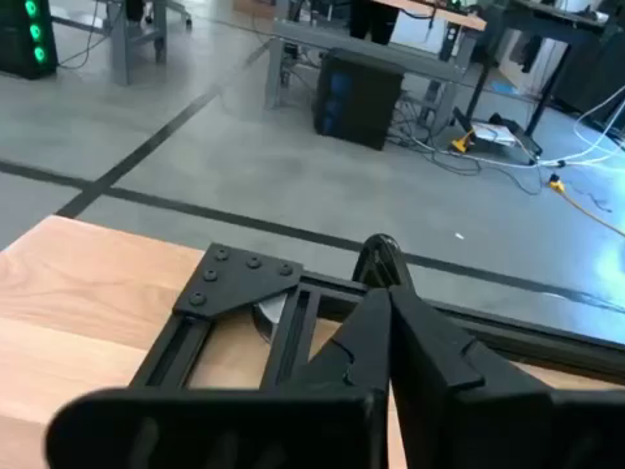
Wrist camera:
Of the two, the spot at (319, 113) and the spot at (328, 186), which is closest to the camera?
the spot at (328, 186)

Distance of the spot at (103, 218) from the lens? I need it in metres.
1.4 m

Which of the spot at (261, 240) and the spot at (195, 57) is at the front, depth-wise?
the spot at (261, 240)

